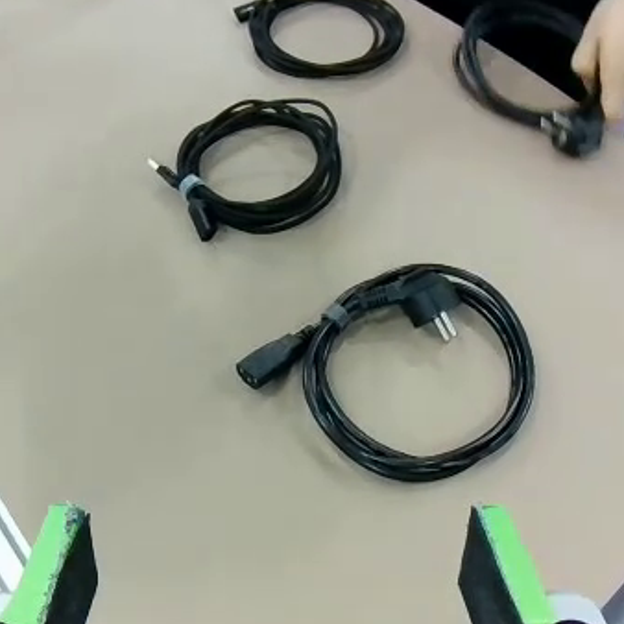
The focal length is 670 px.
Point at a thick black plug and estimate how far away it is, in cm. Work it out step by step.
Position in the image: (429, 301)
Edges: (403, 300), (452, 308)
Size in the image = √((452 − 403)² + (308 − 300)²) = 50 px
Actual size ≈ 3.4 cm
Distance from the camera = focal length × actual size / size in the image = 670 × 3.4 / 50 = 45.6 cm
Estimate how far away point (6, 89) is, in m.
0.629
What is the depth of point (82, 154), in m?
0.571
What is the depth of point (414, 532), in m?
0.397
